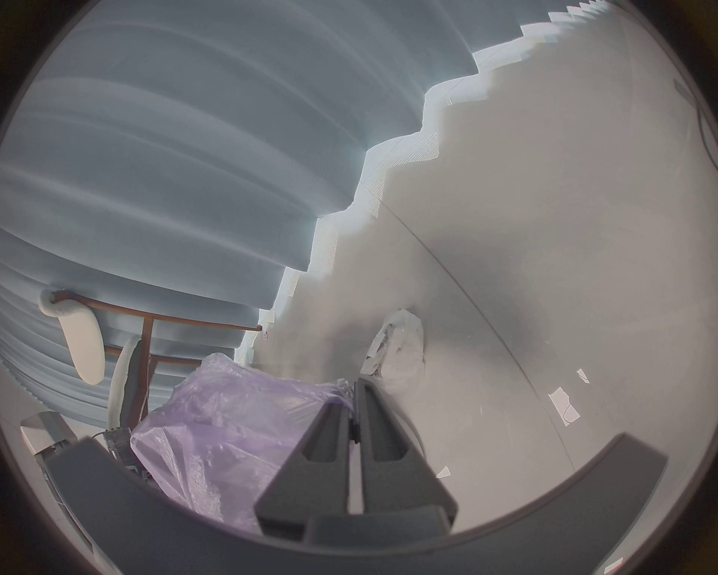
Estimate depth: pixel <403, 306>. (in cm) It's 28.2 centimeters away.
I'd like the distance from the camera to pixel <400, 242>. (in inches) 12.2 inches from the camera.
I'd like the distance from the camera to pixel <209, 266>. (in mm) The depth is 421 millimeters.
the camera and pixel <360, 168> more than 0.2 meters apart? yes
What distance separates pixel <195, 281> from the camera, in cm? About 40.2 centimeters.
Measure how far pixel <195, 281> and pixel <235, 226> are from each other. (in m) Around 0.216 meters.
